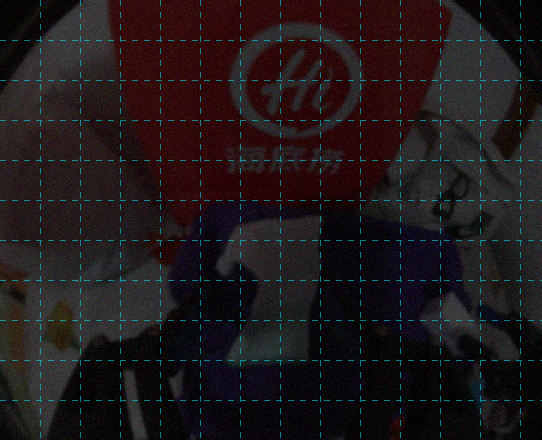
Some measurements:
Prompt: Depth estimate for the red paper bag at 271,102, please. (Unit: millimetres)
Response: approximately 113 millimetres

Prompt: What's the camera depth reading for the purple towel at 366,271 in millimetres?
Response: approximately 213 millimetres

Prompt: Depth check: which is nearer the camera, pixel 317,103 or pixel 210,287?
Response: pixel 317,103

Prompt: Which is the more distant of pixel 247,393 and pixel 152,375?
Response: pixel 247,393

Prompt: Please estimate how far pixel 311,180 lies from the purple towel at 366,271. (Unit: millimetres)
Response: approximately 119 millimetres

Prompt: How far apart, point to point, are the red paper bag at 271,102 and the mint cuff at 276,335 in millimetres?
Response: approximately 171 millimetres

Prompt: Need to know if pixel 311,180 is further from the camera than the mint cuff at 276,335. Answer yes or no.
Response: yes

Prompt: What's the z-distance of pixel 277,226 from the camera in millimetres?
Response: approximately 162 millimetres

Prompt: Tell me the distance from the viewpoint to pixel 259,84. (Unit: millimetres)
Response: approximately 101 millimetres

